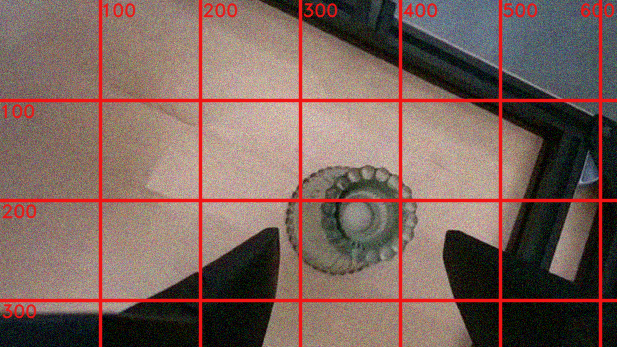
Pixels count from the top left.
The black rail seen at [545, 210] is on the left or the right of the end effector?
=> Right.
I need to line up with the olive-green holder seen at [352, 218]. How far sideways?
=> Left 0.3 centimetres.
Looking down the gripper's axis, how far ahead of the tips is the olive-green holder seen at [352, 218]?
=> ~2.7 centimetres.
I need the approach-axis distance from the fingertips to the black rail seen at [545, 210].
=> ~11.0 centimetres.
